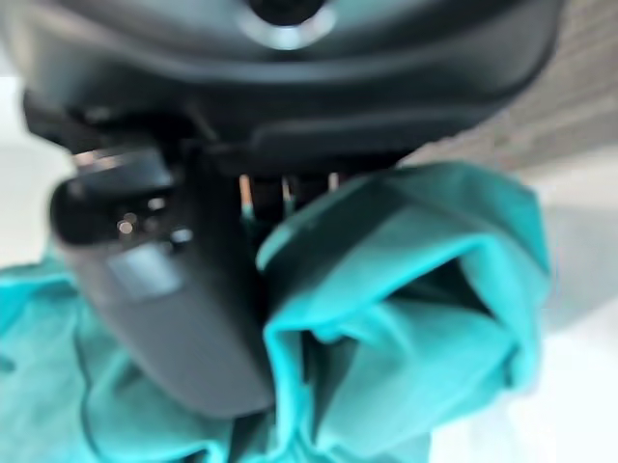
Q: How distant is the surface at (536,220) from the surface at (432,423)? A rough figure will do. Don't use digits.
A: seven centimetres
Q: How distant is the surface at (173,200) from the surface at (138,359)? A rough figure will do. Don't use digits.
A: four centimetres
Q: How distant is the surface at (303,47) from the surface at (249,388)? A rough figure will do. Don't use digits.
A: eight centimetres
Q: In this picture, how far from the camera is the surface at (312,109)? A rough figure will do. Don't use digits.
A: six centimetres
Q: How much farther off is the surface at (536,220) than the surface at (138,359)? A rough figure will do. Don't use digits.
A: two centimetres
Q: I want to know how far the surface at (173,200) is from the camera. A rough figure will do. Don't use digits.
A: six centimetres
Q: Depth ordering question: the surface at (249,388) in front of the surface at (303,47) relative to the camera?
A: no
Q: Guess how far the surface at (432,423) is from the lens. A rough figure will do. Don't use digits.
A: ten centimetres
